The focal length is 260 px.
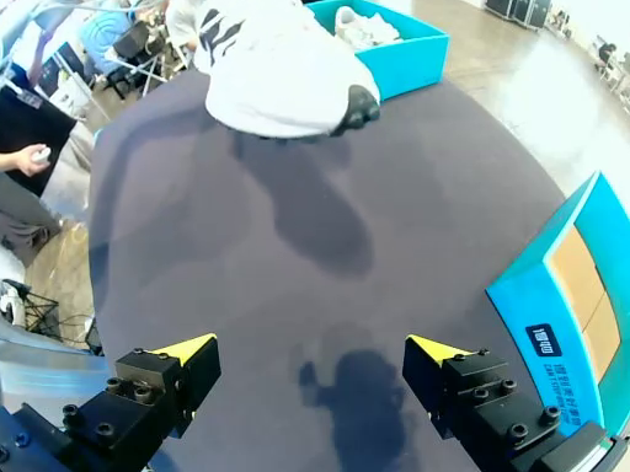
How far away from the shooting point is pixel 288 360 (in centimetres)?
31.9

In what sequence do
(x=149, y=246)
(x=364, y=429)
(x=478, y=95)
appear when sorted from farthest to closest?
(x=478, y=95)
(x=149, y=246)
(x=364, y=429)

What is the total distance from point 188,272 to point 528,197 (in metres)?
0.630

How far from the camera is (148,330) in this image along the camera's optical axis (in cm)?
35.3

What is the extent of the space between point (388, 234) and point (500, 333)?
235 mm

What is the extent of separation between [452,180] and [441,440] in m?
0.416

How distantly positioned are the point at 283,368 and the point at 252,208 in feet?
0.831

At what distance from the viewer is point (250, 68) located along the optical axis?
0.143 metres

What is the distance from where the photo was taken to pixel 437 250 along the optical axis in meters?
0.354

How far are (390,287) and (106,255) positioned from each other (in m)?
0.562

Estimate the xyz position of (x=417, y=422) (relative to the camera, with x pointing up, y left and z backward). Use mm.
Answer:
(-249, -140, -262)

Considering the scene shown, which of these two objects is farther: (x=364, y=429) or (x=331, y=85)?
(x=364, y=429)

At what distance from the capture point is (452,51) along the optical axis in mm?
1866

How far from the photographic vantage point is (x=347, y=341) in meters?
0.321

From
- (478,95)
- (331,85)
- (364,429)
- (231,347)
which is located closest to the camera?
(331,85)

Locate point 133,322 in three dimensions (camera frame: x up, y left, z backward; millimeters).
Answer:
(-152, 325, -361)

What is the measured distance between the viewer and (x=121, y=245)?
16.85 inches

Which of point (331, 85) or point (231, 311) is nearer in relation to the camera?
point (331, 85)

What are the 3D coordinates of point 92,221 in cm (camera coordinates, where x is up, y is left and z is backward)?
(4.2, 55.5, -47.1)

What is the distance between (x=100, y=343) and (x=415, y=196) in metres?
0.654

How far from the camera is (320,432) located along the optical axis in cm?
27.3

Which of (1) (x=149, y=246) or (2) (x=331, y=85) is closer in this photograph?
(2) (x=331, y=85)

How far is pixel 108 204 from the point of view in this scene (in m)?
0.481
